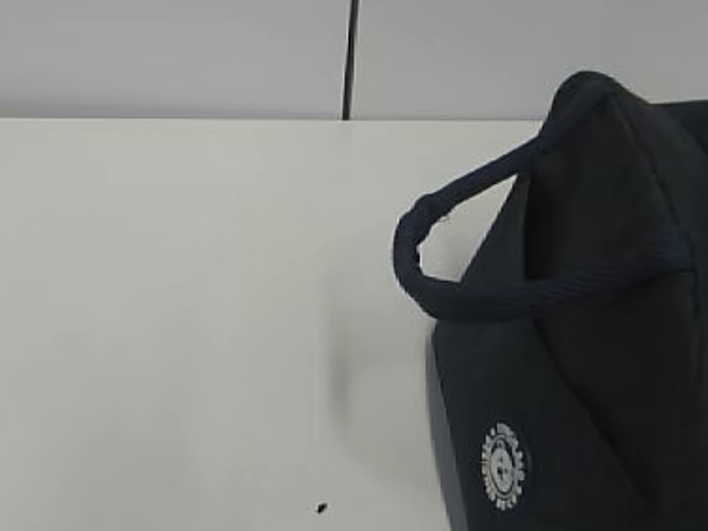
the depth at the small round white emblem @ (499, 466)?
[A] 829 millimetres
[B] 570 millimetres
[C] 392 millimetres
[D] 1204 millimetres
Answer: C
Estimate the camera's range to the point at (394, 78).
[A] 176 millimetres
[B] 669 millimetres
[C] 343 millimetres
[D] 90 millimetres
Answer: B
Estimate how far from the lens the point at (569, 458) is.
[A] 353 millimetres
[B] 226 millimetres
[C] 864 millimetres
[D] 553 millimetres
Answer: A
The point at (524, 8) is how far from the camera?
[A] 1406 millimetres
[B] 644 millimetres
Answer: B
Would you say the point at (601, 479) lies more than 200 millimetres from where the camera is?
[A] Yes
[B] No
Answer: A
Does the point at (699, 17) or the point at (626, 270) sit farther from the camera?
[A] the point at (626, 270)
[B] the point at (699, 17)
Answer: B
At what distance from the camera does the point at (108, 249) appear?
[A] 1142 millimetres
[B] 527 millimetres
Answer: B
